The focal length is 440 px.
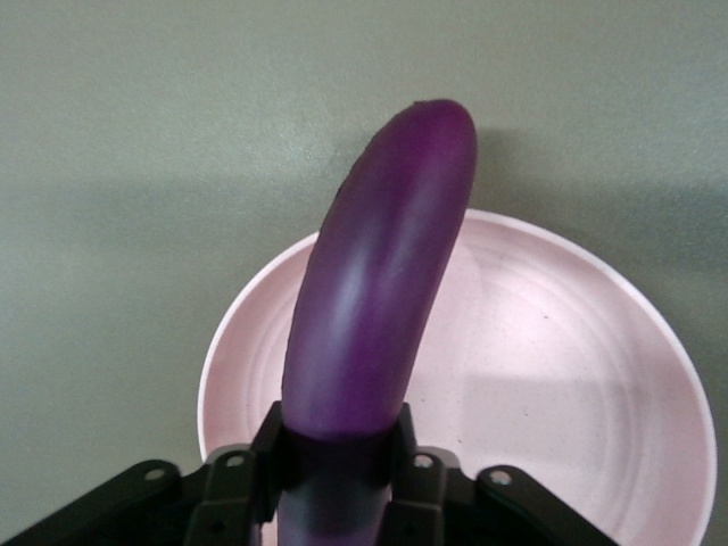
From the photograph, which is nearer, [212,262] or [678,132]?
[678,132]

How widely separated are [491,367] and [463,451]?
4.0 centimetres

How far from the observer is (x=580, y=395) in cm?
17.1

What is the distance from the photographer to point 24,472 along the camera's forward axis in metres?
0.26

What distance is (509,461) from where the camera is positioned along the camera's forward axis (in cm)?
18.4

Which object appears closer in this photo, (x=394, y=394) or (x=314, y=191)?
(x=394, y=394)

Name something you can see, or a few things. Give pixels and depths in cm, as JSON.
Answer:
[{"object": "pink plate", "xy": [546, 387], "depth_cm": 17.4}, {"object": "eggplant", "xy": [375, 284], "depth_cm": 11.1}]

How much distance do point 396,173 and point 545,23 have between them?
0.10 meters

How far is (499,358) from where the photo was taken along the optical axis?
17.7 centimetres

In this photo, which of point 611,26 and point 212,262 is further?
point 212,262

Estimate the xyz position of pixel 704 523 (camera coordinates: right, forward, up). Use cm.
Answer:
(11.9, 15.6, -8.7)

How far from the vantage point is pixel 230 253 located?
202mm

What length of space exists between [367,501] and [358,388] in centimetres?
4.1

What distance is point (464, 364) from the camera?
7.09 inches

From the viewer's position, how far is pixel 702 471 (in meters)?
0.15

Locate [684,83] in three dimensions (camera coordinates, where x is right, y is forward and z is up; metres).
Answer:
(0.110, 0.152, 0.067)

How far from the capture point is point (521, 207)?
6.71 inches

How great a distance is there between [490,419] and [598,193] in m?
0.10
